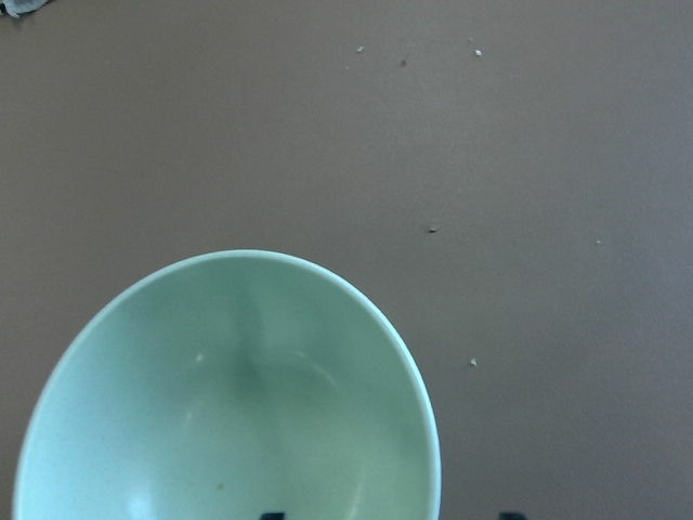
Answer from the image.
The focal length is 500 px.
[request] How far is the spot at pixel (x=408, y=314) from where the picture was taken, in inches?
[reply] About 8.2 in from the camera.
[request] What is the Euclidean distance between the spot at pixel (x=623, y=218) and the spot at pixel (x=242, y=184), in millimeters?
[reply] I get 173 mm.
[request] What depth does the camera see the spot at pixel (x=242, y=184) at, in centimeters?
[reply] The depth is 25.1 cm.
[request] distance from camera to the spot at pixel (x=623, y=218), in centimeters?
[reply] It's roughly 20.4 cm from the lens.
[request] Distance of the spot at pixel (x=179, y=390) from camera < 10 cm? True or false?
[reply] false
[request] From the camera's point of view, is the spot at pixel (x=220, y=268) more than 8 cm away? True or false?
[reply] true
